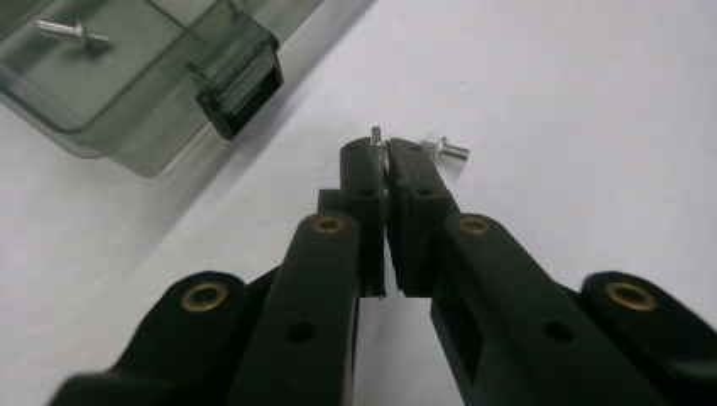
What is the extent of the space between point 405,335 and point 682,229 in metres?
0.12

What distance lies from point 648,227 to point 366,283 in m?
0.12

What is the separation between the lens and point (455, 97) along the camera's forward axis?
0.14 meters

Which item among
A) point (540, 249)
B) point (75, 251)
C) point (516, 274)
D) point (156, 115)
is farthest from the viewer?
point (540, 249)

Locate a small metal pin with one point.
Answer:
(377, 136)

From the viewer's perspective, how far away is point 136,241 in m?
0.11

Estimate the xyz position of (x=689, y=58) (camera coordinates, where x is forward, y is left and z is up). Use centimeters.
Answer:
(15.8, -14.3, 6.3)

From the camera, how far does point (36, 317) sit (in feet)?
0.33

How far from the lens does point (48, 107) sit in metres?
0.11

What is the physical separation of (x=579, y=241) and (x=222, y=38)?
0.13 meters

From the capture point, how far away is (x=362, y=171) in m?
0.09

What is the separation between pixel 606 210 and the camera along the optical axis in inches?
5.36

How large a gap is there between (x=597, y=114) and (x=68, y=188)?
0.19 meters

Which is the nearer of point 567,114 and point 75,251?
point 75,251

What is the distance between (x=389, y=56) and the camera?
5.28 inches

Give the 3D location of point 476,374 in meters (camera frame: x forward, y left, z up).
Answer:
(0.068, -0.022, -0.032)

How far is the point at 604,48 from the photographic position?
15.1 centimetres

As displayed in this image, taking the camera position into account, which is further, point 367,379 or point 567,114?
point 567,114
